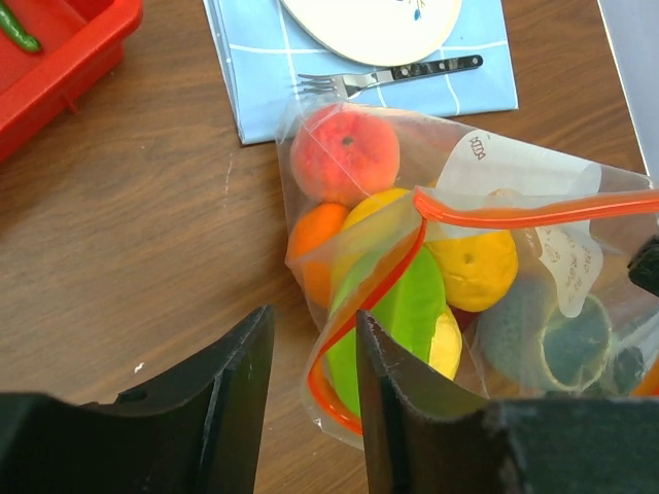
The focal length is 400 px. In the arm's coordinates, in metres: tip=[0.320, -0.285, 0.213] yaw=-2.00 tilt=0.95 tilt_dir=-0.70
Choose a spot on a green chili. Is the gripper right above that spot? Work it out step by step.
Green chili: pixel (33, 43)
Where the gripper would land: (239, 293)
Error right in the image ≈ -0.144 m
Error up in the image ≈ 0.172 m
Image right, in the arm's axes = (cos(yaw), sin(yaw)) = (cos(-2.00), sin(-2.00)) = (-0.416, -0.909)
Image up, in the arm's axes = (-sin(yaw), cos(yaw)) = (0.909, -0.416)
Move = error right * image right + error up * image up = -0.144 * (-0.416, -0.909) + 0.172 * (0.909, -0.416) = (0.216, 0.059) m
New position = tip + move = (0.320, -0.285) + (0.216, 0.059) = (0.536, -0.226) m
Length of the move = sqrt(0.216^2 + 0.059^2) = 0.224 m
Lined up (within 0.02 m)? 0.224 >= 0.02, so no
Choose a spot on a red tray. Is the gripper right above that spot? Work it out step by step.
Red tray: pixel (80, 33)
Where the gripper would land: (239, 293)
Error right in the image ≈ -0.102 m
Error up in the image ≈ 0.151 m
Image right, in the arm's axes = (cos(yaw), sin(yaw)) = (cos(-2.00), sin(-2.00)) = (-0.416, -0.909)
Image up, in the arm's axes = (-sin(yaw), cos(yaw)) = (0.909, -0.416)
Move = error right * image right + error up * image up = -0.102 * (-0.416, -0.909) + 0.151 * (0.909, -0.416) = (0.180, 0.030) m
New position = tip + move = (0.320, -0.285) + (0.180, 0.030) = (0.500, -0.255) m
Length of the move = sqrt(0.180^2 + 0.030^2) = 0.182 m
Lined up (within 0.02 m)? 0.182 >= 0.02, so no
